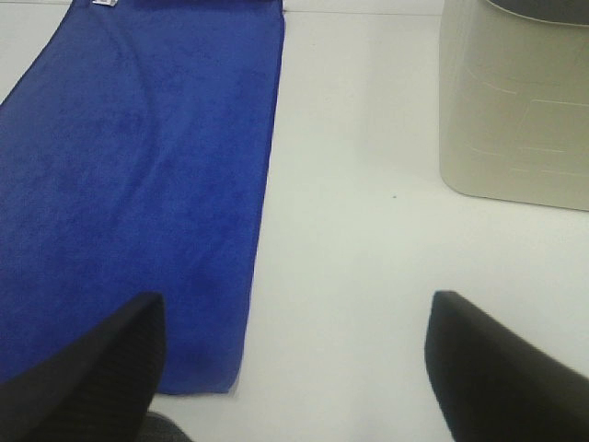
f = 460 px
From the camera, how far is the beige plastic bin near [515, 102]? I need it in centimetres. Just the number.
35.7
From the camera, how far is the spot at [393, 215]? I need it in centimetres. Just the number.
44.0
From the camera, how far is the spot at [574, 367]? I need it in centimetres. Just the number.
34.5
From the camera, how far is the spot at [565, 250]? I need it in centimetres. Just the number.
40.9
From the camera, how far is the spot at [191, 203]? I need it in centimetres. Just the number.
45.0
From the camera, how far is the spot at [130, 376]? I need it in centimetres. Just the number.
9.8
